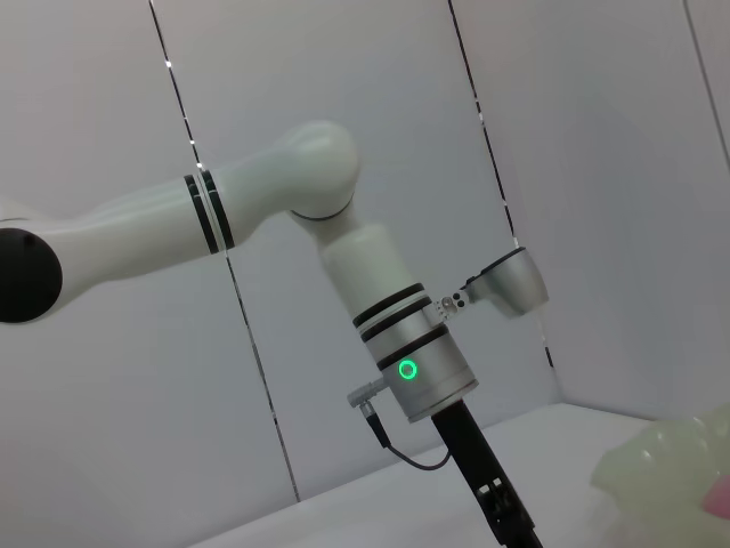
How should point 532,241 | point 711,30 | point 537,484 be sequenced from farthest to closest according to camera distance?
point 532,241 → point 537,484 → point 711,30

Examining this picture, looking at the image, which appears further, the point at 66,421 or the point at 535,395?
the point at 535,395

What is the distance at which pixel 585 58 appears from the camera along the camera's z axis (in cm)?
77.9

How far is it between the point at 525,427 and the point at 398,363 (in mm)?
508

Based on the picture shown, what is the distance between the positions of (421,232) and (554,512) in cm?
44.0

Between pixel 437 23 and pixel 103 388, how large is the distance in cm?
67.1

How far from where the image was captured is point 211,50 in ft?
2.977

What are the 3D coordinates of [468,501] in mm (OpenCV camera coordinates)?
(103, 243, 747)

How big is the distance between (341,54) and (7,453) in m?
0.657

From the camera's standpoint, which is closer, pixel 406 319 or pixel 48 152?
pixel 406 319

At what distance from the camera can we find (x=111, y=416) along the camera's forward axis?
0.852 m

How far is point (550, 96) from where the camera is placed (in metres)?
0.855

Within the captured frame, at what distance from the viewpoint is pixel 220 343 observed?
0.894 metres

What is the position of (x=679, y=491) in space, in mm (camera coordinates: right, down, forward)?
(254, 179, 578)

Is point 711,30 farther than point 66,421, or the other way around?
point 66,421

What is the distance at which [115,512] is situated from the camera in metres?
0.846

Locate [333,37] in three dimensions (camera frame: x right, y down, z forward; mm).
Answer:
(-54, -328, 955)

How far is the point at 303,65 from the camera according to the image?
37.07 inches

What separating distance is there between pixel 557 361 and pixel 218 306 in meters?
0.490

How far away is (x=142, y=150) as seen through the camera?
0.876 meters

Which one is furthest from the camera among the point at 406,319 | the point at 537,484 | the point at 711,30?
the point at 537,484

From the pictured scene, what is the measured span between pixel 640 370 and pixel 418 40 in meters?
0.539

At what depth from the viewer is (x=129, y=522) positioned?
0.850 meters
